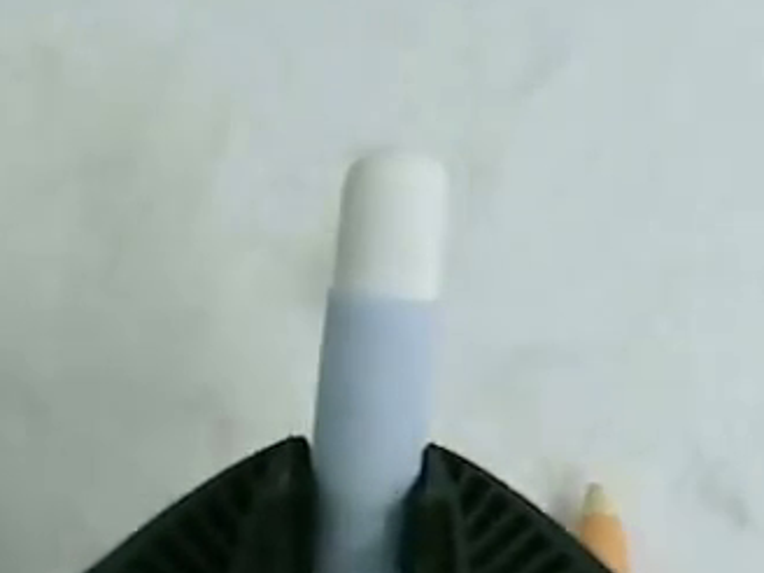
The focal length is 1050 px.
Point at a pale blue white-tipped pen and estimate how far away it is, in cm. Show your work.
Position in the image: (376, 390)
Edges: (314, 468), (416, 478)
Span in the image = sqrt((416 - 314)^2 + (478 - 468)^2) = 102 px
Physical span ≈ 1.3 cm
Depth = focal length * physical span / span in the image = 1050 * 1.3 / 102 = 13.4 cm
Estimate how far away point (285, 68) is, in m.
0.227
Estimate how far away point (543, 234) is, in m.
0.228
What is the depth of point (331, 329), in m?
0.132
